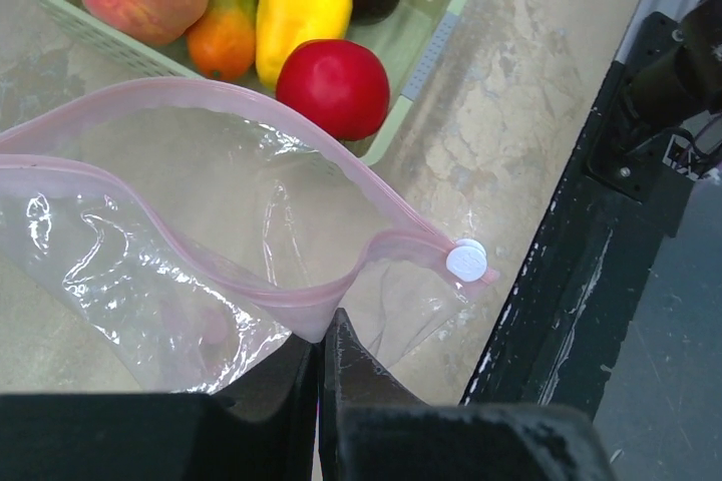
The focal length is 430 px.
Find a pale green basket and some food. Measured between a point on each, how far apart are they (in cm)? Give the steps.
Pale green basket: at (407, 39), depth ≈ 40.5 cm
Food: at (333, 87), depth ≈ 27.6 cm
Offset across the image ≈ 11.3 cm
Depth offset = 40.5 - 27.6 = 12.9 cm
Distance = √(offset across the image² + depth offset²) = √(11.3² + 12.9²) = 17.1 cm
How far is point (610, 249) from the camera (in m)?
0.40
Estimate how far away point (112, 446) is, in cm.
3.0
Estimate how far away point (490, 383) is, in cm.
36.7
